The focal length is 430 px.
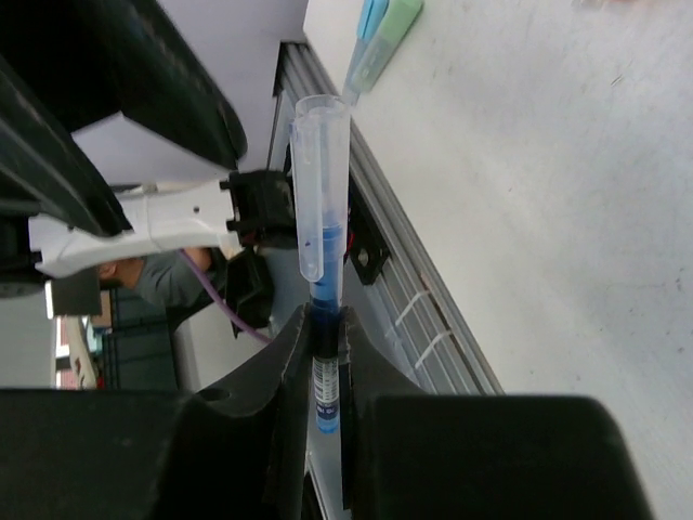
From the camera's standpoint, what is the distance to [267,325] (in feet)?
3.269

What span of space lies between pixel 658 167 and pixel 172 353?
2.336 metres

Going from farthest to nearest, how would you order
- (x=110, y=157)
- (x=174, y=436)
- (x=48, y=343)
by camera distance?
1. (x=48, y=343)
2. (x=110, y=157)
3. (x=174, y=436)

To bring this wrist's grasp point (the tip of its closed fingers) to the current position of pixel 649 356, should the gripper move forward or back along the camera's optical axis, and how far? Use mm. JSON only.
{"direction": "forward", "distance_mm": 79}

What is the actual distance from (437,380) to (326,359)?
30.4 cm

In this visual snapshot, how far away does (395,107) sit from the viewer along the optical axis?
0.421 metres

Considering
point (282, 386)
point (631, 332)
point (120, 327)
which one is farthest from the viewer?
point (120, 327)

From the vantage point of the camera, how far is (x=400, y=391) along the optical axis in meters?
0.077

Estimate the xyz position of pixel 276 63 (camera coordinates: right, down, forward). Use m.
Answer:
(-0.115, -0.333, 0.692)

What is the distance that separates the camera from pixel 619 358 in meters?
0.243

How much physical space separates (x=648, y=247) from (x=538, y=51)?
140mm

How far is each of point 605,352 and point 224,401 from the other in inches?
10.05

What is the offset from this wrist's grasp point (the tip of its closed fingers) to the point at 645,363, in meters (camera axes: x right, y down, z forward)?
(0.171, 0.037, 0.081)

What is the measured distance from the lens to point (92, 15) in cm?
10.6

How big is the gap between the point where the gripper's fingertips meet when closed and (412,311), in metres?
0.306

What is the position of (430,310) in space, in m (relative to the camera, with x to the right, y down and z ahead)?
(0.082, 0.043, 0.418)

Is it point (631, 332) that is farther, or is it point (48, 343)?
point (48, 343)

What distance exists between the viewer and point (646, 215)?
22.1 centimetres

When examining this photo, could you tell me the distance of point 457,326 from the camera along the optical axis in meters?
0.380

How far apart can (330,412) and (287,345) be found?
61mm

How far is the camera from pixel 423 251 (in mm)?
412

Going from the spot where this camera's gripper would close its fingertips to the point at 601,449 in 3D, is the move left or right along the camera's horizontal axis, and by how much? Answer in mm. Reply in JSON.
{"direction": "right", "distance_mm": 26}

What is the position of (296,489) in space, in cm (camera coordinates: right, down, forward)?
(-1.2, 5.4, 10.3)

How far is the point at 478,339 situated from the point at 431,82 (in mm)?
224

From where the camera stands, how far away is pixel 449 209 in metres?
0.365

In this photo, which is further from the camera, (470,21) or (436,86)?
(436,86)
